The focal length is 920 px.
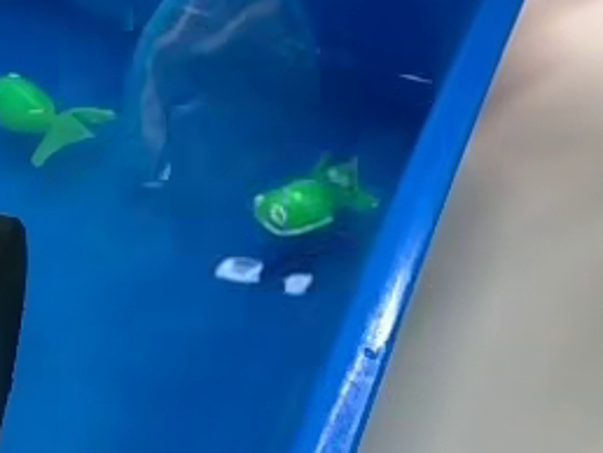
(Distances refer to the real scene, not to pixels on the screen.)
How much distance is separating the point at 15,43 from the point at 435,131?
0.160m

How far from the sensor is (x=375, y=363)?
0.566ft

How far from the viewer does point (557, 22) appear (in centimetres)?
39.7

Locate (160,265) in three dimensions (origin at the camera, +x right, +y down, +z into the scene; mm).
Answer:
(-39, 11, 251)

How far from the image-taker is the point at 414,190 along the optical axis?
20.8cm

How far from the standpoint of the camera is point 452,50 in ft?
1.019

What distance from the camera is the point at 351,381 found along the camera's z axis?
0.168m

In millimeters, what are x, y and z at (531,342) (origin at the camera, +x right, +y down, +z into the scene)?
(66, 33, 263)

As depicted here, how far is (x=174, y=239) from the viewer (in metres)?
0.258

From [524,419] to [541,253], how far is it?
2.46 inches

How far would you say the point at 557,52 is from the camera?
14.93 inches

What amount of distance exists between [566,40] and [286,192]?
7.14 inches

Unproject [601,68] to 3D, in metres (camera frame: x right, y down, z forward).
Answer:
(0.121, -0.063, 0.379)

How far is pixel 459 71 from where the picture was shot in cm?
24.0

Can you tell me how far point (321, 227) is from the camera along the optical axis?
0.882 feet
